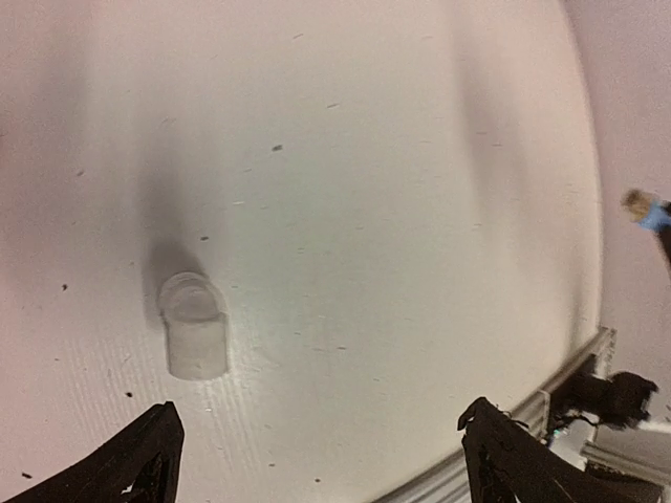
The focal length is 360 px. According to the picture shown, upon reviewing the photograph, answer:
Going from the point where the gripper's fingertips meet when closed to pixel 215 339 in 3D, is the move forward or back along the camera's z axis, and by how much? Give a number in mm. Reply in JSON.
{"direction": "forward", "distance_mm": 75}

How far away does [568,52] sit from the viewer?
19.90 inches

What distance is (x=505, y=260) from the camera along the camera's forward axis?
37.8cm

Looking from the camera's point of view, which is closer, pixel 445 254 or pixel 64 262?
pixel 64 262

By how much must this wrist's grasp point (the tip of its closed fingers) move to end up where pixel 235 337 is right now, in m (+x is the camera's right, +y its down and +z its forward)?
(-0.062, 0.010, 0.136)

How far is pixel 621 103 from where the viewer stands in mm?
483

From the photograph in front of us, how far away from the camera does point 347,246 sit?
0.270 meters

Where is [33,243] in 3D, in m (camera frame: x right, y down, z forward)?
(-0.175, -0.001, 0.163)

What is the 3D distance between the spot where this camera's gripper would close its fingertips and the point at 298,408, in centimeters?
17.7

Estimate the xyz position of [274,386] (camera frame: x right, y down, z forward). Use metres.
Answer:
(-0.038, 0.102, 0.244)

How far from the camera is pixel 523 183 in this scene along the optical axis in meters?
0.395

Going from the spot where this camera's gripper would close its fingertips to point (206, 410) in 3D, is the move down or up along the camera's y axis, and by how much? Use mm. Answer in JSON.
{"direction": "down", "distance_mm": 62}

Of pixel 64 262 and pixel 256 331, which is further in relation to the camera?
pixel 256 331

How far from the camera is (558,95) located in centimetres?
46.3

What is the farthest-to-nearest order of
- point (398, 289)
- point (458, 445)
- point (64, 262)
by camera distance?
1. point (458, 445)
2. point (398, 289)
3. point (64, 262)

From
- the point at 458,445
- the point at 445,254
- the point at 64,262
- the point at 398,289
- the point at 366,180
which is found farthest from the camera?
the point at 458,445

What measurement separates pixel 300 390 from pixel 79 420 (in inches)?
6.41

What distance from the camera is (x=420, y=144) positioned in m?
0.305

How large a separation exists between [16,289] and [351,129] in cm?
26.2

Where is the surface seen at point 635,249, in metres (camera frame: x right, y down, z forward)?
(0.593, 0.009, 0.507)

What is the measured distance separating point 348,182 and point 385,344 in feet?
0.451

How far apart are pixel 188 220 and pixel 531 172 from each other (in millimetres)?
410

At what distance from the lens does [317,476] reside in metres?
0.264

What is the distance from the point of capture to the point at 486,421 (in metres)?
0.084

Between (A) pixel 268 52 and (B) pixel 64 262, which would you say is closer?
(B) pixel 64 262

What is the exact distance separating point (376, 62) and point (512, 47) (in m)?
0.264
